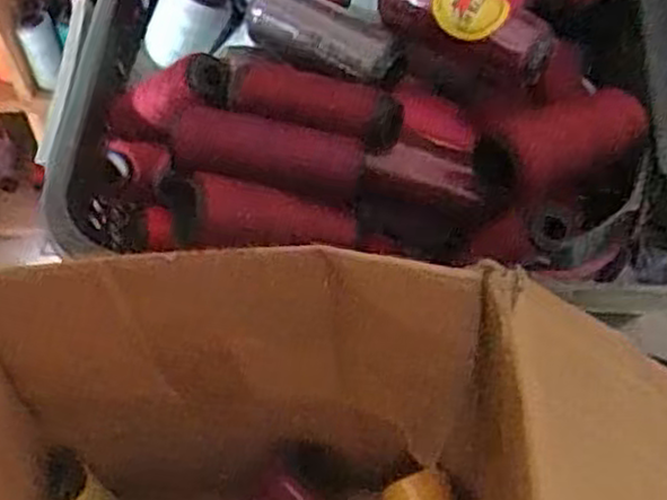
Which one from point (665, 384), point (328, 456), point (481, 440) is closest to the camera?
point (665, 384)

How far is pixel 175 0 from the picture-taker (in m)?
0.583

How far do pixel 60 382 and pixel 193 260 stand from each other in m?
0.153

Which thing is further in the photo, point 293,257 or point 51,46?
point 51,46

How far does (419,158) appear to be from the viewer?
52.4 centimetres

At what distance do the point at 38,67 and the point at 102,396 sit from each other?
76.4cm

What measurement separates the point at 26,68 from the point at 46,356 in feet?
2.629

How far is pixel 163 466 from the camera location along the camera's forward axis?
59.4 cm

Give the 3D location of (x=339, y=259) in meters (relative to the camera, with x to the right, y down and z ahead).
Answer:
(0.003, 0.004, 0.371)

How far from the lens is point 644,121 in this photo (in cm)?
48.4

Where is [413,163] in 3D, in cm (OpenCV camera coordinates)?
(5.1, -5.6, 52.5)

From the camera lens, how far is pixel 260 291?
1.309ft

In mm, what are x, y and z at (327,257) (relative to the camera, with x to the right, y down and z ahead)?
(-3, 4, 372)

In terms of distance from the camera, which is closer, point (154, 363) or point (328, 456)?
point (154, 363)

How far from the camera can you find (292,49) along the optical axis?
545 millimetres

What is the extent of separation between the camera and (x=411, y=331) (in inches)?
15.24

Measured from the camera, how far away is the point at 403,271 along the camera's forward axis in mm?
363

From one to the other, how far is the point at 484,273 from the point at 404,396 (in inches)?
4.73

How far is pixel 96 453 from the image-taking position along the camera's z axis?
0.565m

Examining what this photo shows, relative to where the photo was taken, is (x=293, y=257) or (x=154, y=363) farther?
(x=154, y=363)

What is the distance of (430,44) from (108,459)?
0.359 metres

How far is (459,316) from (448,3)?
22.4 cm

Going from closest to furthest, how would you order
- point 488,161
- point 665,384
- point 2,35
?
point 665,384 → point 488,161 → point 2,35
